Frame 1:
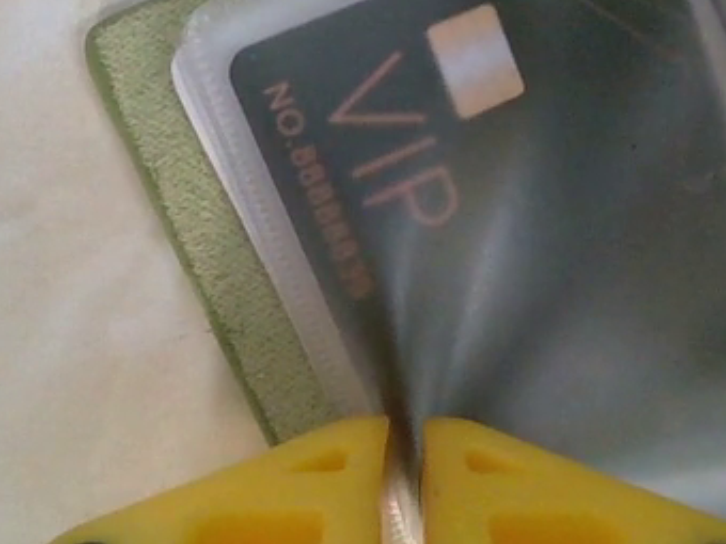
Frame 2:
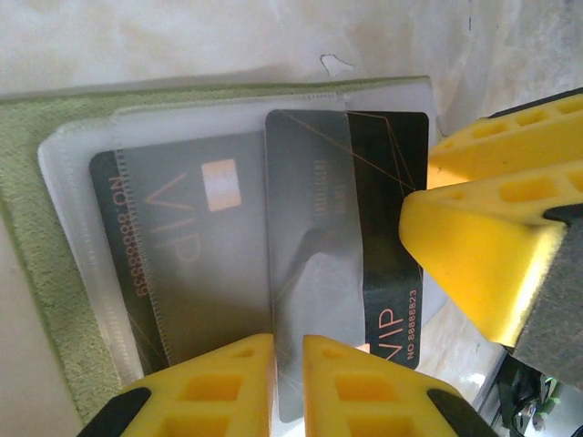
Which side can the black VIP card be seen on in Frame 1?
Right.
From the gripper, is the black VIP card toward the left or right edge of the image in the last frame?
Left.
